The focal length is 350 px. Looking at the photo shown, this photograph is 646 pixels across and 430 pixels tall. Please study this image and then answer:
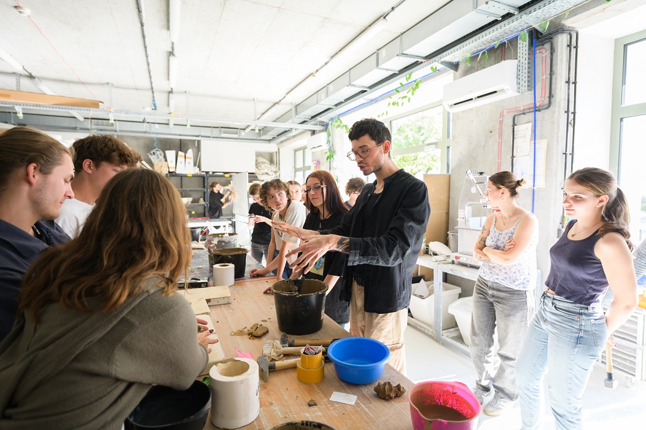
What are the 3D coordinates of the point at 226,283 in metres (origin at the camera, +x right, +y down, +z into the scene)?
(-0.58, 0.41, 2.13)

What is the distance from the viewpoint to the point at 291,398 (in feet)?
3.36

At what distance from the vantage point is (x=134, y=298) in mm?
766

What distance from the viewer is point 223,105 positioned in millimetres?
6863

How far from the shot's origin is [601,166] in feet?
10.1

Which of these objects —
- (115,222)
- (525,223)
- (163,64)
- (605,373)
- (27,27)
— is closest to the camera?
(115,222)

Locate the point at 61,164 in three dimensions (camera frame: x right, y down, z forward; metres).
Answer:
(-0.87, -0.17, 1.18)

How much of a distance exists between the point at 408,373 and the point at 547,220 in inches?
69.3

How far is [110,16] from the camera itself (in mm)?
3383

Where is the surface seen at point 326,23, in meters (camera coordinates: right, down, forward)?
(0.03, -1.93, 3.55)

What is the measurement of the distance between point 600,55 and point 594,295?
2352 mm

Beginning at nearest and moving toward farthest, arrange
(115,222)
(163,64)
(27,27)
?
(115,222) < (27,27) < (163,64)

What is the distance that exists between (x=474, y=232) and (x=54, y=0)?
4.29 m

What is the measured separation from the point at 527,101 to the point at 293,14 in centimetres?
230

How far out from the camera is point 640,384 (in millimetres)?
2701

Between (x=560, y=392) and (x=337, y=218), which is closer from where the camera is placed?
(x=560, y=392)

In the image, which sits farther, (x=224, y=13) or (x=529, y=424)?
(x=224, y=13)

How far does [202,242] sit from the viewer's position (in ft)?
14.6

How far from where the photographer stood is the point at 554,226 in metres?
2.97

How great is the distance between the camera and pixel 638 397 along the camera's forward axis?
2.56 metres

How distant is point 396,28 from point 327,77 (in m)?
1.68

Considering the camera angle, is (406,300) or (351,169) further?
(351,169)

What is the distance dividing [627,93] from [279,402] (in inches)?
146
